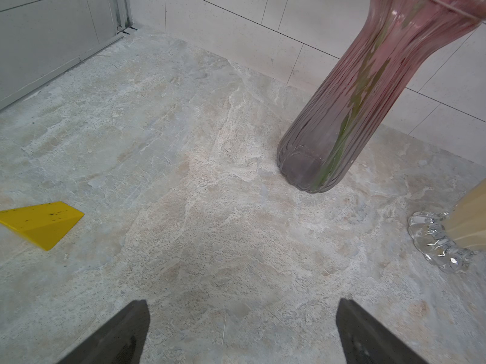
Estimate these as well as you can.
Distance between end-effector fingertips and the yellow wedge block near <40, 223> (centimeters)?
Around 18.2 centimeters.
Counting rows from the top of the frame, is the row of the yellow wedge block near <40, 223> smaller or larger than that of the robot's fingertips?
Smaller.
